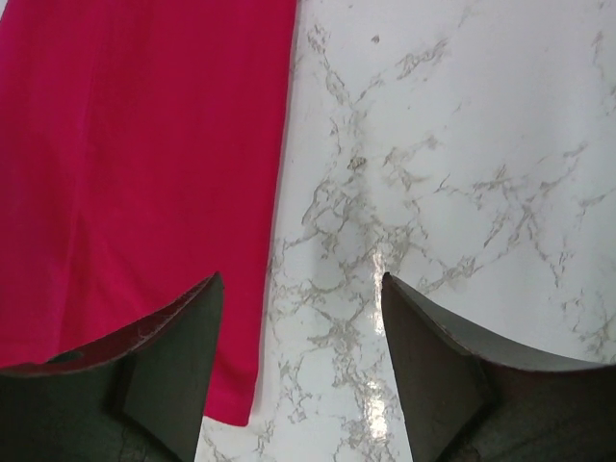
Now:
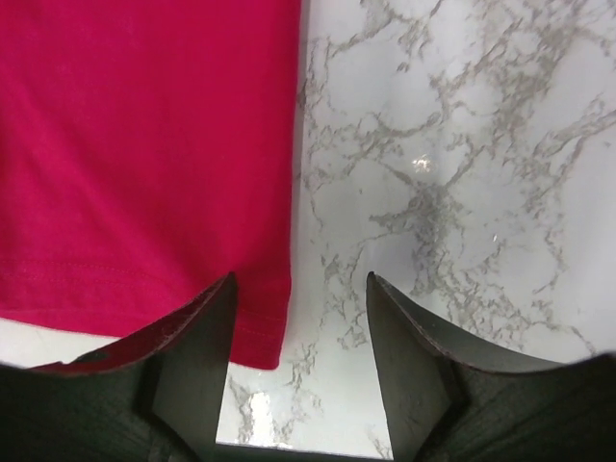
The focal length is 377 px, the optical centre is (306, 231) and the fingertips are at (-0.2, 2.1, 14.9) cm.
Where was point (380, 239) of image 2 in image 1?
[313, 351]
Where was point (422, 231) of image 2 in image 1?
[337, 347]
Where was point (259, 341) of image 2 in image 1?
[234, 405]
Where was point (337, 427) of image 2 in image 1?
out of view
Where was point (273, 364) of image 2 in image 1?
[244, 422]
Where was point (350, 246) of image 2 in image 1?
[296, 355]
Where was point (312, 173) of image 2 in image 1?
[273, 311]
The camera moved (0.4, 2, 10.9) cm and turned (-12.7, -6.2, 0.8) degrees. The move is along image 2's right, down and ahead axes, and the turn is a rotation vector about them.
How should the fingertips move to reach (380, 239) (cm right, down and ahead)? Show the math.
In image 1: (313, 351)
Lens distortion: small
Corrected for the turn = (313, 351) rotated by (12.7, 6.2, -0.8) degrees = (354, 264)
Shift in x = 354 - 380 = -26 px
Pixels from centre = 354 - 306 = 48 px
Depth = (focal length · move right - pixels from centre · move ahead) / shift = (377 · 0.4 - 48 · 10.9) / (-26) = (150.8 - 523.2) / (-26) = -372.4 / (-26) = 14.3 cm
Right of the camera = (x - centre x) · depth / focal length = (380 - 306) · 14.3 / 377 = 2.8 cm
Down from the camera = (y - centre y) · depth / focal length = (239 - 231) · 14.3 / 377 = 0.3 cm
From the fingertips = (right, down, depth) - fingertips = (2.8, 0.3, 14.3) - (-0.2, 2.1, 14.9) = (3.0, -1.8, -0.6) cm
If I closed now, would that point be between the fingertips? maybe
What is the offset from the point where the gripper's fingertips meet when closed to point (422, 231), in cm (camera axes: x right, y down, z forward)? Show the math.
In image 1: (337, 347)
Lens distortion: small
Corrected for the turn = (337, 347) rotated by (12.7, 6.2, -0.8) degrees = (378, 260)
Shift in x = 378 - 422 = -44 px
Pixels from centre = 378 - 306 = 72 px
Depth = (focal length · move right - pixels from centre · move ahead) / shift = (377 · 0.4 - 72 · 10.9) / (-44) = (150.8 - 784.8) / (-44) = -634 / (-44) = 14.4 cm
Right of the camera = (x - centre x) · depth / focal length = (422 - 306) · 14.4 / 377 = 4.4 cm
Down from the camera = (y - centre y) · depth / focal length = (231 - 231) · 14.4 / 377 = 0.0 cm
From the fingertips = (right, down, depth) - fingertips = (4.4, 0.0, 14.4) - (-0.2, 2.1, 14.9) = (4.6, -2.1, -0.5) cm
If I closed now, would that point be between the fingertips? maybe
